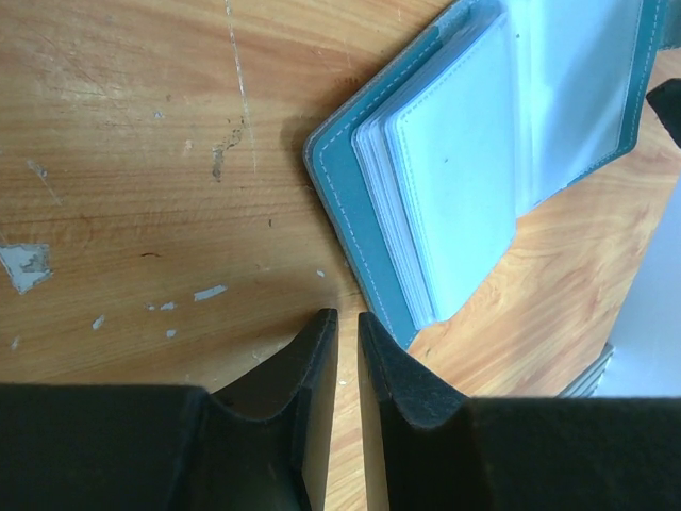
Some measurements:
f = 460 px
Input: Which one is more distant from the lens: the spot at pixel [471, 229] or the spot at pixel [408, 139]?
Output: the spot at pixel [471, 229]
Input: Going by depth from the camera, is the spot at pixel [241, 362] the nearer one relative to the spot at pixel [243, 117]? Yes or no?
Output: no
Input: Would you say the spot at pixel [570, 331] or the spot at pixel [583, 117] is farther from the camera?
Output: the spot at pixel [570, 331]
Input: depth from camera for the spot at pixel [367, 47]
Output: ~0.122 m
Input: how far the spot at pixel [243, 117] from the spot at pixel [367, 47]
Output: ~0.042 m
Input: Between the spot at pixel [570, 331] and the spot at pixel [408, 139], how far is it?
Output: ~0.372 m
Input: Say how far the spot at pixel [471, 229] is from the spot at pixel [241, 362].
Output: ~0.091 m
